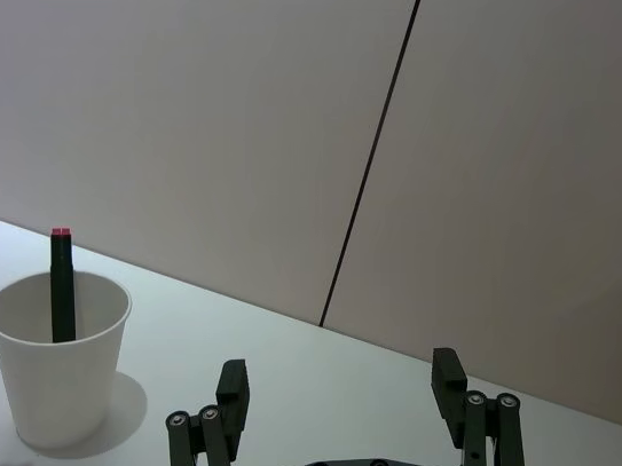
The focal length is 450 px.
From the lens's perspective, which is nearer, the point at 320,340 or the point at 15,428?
the point at 15,428

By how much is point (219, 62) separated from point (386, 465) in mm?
413

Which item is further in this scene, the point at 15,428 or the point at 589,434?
the point at 589,434

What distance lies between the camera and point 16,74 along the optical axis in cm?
50.8

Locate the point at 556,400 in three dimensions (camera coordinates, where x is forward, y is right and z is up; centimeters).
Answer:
(47.9, 26.8, -18.3)

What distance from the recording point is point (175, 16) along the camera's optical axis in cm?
43.6

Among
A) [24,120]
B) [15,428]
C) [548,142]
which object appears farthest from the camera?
[24,120]

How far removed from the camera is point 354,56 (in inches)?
15.93

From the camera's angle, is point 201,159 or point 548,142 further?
point 201,159

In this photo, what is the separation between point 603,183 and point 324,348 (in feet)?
1.027

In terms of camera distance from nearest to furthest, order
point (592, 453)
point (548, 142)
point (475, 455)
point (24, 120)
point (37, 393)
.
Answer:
point (475, 455), point (37, 393), point (548, 142), point (592, 453), point (24, 120)

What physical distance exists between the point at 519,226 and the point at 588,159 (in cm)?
8.2

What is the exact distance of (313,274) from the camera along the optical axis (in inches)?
19.72

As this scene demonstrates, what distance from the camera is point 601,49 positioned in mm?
348

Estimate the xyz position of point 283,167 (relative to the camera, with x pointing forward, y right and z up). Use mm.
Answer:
(463, -28, 67)

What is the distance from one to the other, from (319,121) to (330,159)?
0.038m

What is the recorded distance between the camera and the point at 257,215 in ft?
1.616

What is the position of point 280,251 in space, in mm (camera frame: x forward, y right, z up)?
(501, -34, -20)

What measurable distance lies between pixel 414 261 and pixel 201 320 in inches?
9.27

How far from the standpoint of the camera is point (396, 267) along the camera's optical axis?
47.1cm

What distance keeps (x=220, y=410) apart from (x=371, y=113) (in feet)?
1.077

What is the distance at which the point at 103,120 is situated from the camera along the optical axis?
500 mm

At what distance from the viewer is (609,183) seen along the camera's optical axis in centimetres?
38.2
